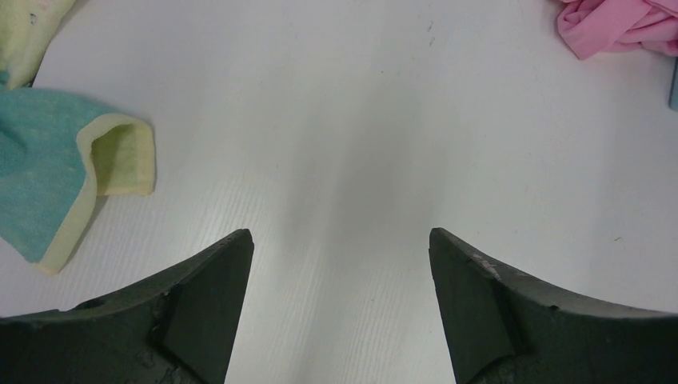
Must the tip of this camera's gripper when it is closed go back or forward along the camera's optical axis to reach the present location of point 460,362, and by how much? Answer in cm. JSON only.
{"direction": "back", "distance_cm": 3.9}

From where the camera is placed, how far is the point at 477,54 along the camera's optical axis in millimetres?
363

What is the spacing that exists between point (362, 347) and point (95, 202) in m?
0.276

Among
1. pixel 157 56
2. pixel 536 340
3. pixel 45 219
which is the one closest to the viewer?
pixel 536 340

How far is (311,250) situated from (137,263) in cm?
15.4

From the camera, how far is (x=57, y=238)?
0.281m

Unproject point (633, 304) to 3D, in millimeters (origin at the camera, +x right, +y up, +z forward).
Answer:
(316, -121, 374)

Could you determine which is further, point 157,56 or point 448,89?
point 448,89

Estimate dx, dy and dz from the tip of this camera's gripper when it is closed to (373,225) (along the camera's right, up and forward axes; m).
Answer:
(0.030, -0.013, 0.187)

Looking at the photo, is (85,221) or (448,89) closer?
(85,221)

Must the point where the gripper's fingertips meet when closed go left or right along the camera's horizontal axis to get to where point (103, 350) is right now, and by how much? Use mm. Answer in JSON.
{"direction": "left", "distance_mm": 38}

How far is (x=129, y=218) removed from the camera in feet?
1.001

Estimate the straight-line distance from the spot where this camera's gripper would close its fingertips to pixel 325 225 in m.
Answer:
0.182

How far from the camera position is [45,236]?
27.9 cm

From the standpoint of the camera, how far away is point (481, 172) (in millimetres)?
356

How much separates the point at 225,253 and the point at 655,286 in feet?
1.554

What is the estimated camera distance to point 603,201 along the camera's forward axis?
375mm

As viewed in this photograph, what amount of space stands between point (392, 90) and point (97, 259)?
12.38 inches

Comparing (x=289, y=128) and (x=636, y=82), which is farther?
(x=636, y=82)

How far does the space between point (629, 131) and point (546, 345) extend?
0.439 m

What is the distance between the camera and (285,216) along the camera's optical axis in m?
0.325

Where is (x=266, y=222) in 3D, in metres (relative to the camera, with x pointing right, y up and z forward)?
(-0.072, -0.028, 0.322)

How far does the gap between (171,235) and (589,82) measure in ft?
1.522

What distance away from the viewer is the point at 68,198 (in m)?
0.282

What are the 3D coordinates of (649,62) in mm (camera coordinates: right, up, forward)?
(350, 151, 393)

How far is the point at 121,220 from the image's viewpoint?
304 mm

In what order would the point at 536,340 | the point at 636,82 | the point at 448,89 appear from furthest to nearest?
the point at 636,82 > the point at 448,89 > the point at 536,340
